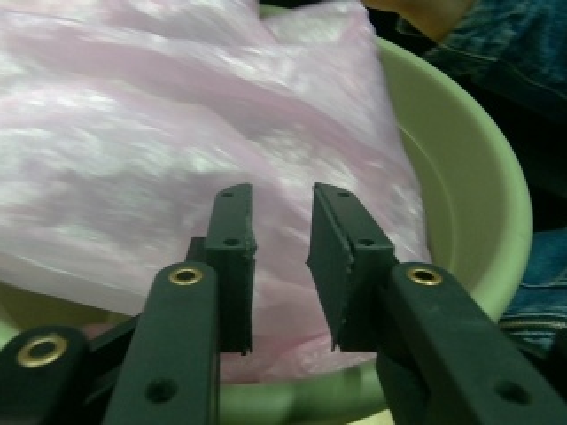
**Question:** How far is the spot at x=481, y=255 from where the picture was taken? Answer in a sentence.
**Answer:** From the viewpoint of this photo, the spot at x=481, y=255 is 13.8 cm away.

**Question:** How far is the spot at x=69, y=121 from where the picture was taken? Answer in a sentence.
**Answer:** From the viewpoint of this photo, the spot at x=69, y=121 is 11.0 cm away.

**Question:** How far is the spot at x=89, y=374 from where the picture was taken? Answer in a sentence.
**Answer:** From the viewpoint of this photo, the spot at x=89, y=374 is 5.8 cm away.

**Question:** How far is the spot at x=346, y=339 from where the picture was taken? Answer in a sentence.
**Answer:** From the viewpoint of this photo, the spot at x=346, y=339 is 8.2 cm away.

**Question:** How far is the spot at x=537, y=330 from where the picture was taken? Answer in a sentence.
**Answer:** From the viewpoint of this photo, the spot at x=537, y=330 is 26.1 cm away.

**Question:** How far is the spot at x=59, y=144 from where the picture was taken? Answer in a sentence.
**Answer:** From the viewpoint of this photo, the spot at x=59, y=144 is 10.5 cm away.

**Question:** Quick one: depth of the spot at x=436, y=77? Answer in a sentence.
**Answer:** Looking through the camera, the spot at x=436, y=77 is about 18.8 cm away.

